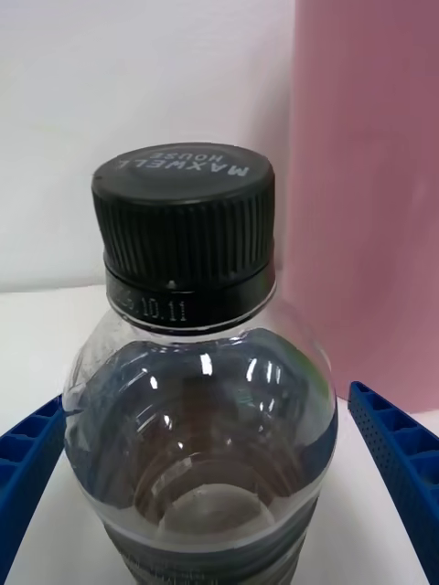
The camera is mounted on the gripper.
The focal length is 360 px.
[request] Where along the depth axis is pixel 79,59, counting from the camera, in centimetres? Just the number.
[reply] 24.7
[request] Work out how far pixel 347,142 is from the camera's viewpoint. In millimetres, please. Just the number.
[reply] 151
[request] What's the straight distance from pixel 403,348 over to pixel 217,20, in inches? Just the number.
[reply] 9.4
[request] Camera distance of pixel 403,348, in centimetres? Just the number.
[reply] 19.1
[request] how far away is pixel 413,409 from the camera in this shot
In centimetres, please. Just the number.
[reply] 21.9
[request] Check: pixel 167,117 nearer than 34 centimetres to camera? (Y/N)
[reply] Y.
